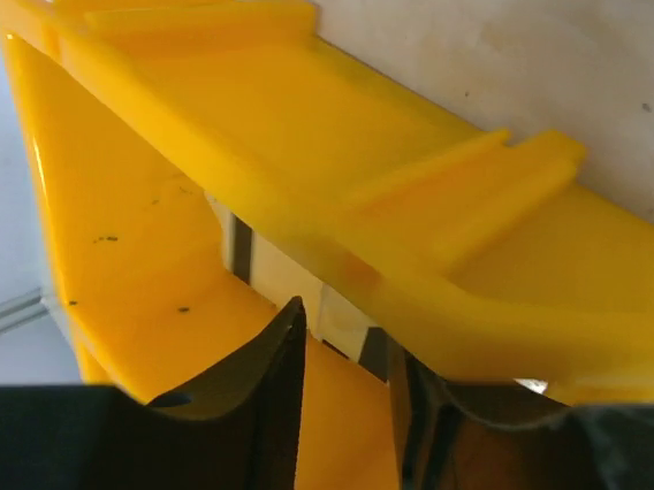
Camera-to-point (297,250) range? [mm] -> 75 mm
Judging from the image, how far is point (639,44) from point (154,297)? [mm] -> 168 mm
depth from camera for point (435,176)
[mm] -> 94 mm
Now find how far point (303,8) is from point (393,4). [mm] -> 27 mm
From this vantage point, how far off is point (639,44)? [mm] -> 95 mm
Point (393,4) is how far from the camera? [mm] -> 132 mm
From the camera, how far is point (195,168)? [mm] -> 85 mm
